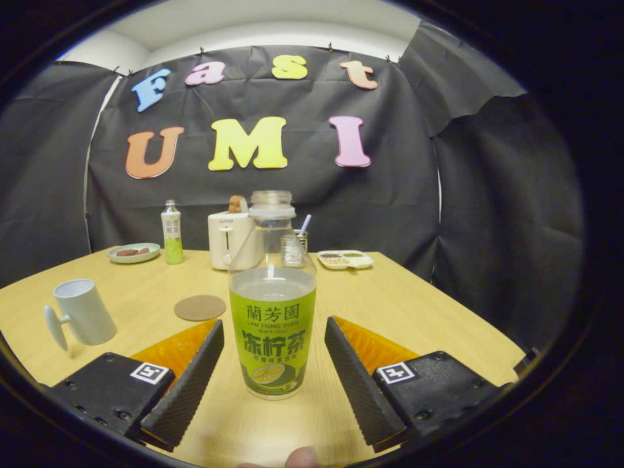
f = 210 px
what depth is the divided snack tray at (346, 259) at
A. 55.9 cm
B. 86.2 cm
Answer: A.
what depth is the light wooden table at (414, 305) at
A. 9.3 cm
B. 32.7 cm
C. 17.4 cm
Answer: B.
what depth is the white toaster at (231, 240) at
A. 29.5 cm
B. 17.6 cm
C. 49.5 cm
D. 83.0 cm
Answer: C.
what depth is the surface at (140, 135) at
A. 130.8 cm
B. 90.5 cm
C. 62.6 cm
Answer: C.
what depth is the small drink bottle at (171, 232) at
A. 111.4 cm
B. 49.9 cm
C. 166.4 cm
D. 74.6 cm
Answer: B.
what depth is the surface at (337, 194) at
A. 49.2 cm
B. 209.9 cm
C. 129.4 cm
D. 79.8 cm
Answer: D.
